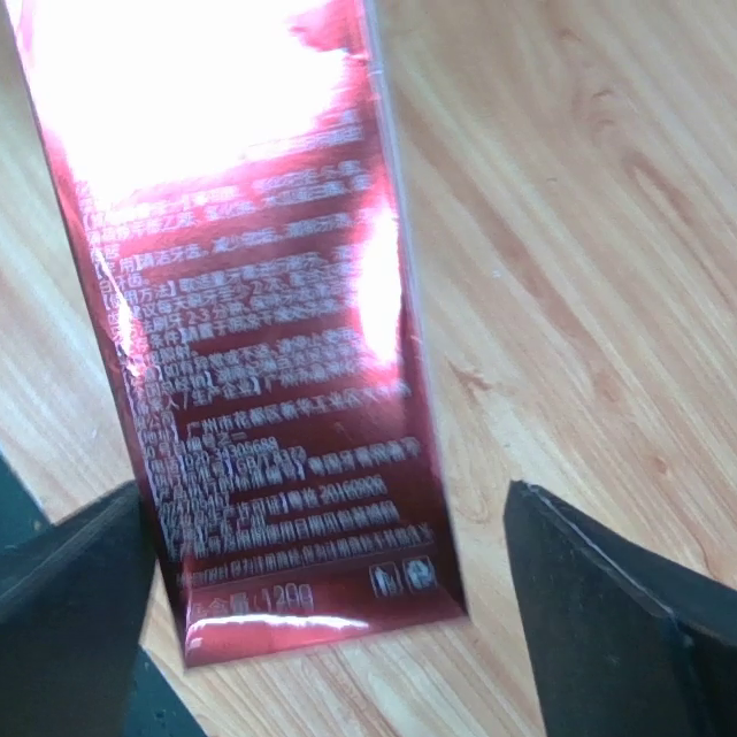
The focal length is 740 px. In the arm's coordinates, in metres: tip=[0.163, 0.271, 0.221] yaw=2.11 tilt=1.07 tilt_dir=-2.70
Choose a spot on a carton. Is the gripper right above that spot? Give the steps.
Carton: at (266, 346)
Going straight down, the gripper lands at: (332, 496)
Offset right in the image ≈ -0.015 m
Offset up in the image ≈ 0.026 m
Image right, in the arm's axes = (cos(yaw), sin(yaw)) = (cos(2.11), sin(2.11)) = (-0.513, 0.858)
Image up, in the arm's axes = (-sin(yaw), cos(yaw)) = (-0.858, -0.513)
Move = offset right × image right + offset up × image up = -0.015 × (-0.513, 0.858) + 0.026 × (-0.858, -0.513) = (-0.015, -0.026) m
Goal = tip + move = (0.163, 0.271) + (-0.015, -0.026) = (0.148, 0.245) m
Length of the move = √((-0.015)² + (-0.026)²) = 0.030 m
Lined up (within 0.02 m)? 0.030 ≥ 0.02, so no
